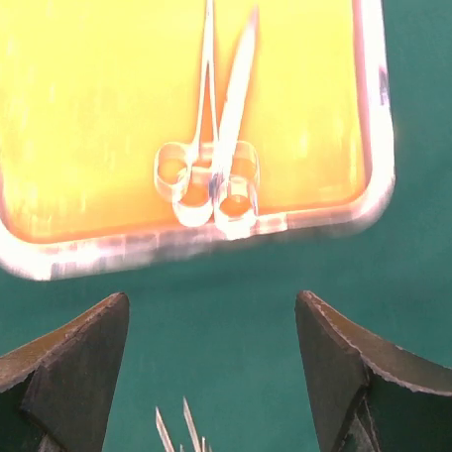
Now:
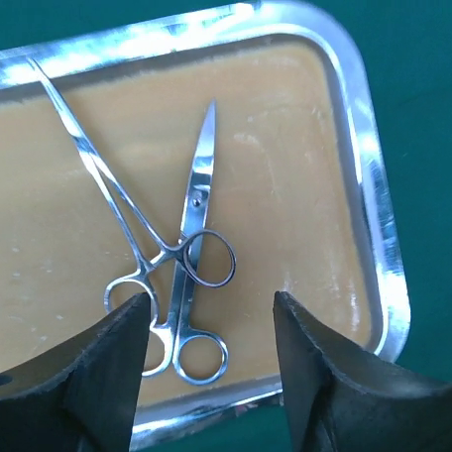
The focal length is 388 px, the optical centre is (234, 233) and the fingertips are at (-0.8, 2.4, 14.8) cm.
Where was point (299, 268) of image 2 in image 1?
[314, 125]
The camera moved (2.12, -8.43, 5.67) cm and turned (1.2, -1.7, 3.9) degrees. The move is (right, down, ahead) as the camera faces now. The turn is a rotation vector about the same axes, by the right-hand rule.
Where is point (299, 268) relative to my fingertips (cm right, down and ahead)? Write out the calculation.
In image 1: (314, 125)
Lens distortion: small
Corrected for the turn = (314, 125) rotated by (-1.2, 1.7, -3.9) degrees = (318, 127)
Parallax in y = 127 - 268 = -141 px
Pixels from centre = 127 - 233 = -106 px
Depth = (focal length * move down - pixels from centre * move ahead) / parallax = (388 * (-8.43) - (-106) * 5.67) / (-141) = (-3270.84 - (-601.02)) / (-141) = -2669.82 / (-141) = 18.9 cm
Right of the camera = (x - centre x) * depth / focal length = (299 - 234) * 18.9 / 388 = 3.2 cm
Down from the camera = (y - centre y) * depth / focal length = (268 - 233) * 18.9 / 388 = 1.7 cm
From the fingertips = (right, down, depth) - fingertips = (3.2, 1.7, 18.9) - (-0.8, 2.4, 14.8) = (4.0, -0.7, 4.1) cm
If I closed now, would that point be between the fingertips? no
